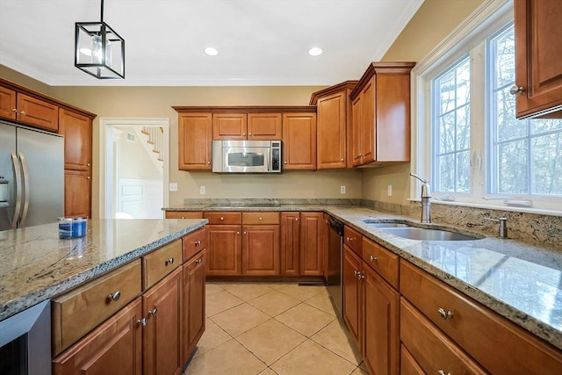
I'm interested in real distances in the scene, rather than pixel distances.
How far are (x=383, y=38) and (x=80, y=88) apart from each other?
4156 mm

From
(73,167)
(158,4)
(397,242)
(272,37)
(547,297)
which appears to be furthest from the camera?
(73,167)

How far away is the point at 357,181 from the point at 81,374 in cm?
328

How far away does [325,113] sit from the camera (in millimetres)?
2965

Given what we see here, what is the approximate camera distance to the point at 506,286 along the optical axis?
58 centimetres

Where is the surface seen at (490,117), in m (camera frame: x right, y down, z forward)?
(1.23, -0.41, 1.38)

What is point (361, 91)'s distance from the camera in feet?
7.91

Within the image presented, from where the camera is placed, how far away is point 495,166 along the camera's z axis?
53.7 inches

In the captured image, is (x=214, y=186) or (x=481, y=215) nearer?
(x=481, y=215)

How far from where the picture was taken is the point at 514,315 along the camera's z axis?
488mm

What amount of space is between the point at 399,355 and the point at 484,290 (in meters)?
0.66

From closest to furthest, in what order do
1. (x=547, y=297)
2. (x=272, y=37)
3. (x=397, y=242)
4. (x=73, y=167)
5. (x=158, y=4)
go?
(x=547, y=297), (x=397, y=242), (x=158, y=4), (x=272, y=37), (x=73, y=167)

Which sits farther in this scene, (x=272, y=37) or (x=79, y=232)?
(x=272, y=37)

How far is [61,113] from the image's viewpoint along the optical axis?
291 centimetres

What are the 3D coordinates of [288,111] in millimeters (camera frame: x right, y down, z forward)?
(100, -1019, 3133)

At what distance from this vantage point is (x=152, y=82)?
134 inches

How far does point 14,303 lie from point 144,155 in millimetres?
5442

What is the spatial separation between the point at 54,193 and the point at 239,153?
2.09 metres

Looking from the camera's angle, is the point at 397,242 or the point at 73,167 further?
the point at 73,167

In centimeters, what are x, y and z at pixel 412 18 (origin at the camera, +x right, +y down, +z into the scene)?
(116, -149, 207)

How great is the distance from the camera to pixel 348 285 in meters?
1.78

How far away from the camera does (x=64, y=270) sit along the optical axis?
0.67 m

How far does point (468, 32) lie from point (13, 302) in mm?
2278
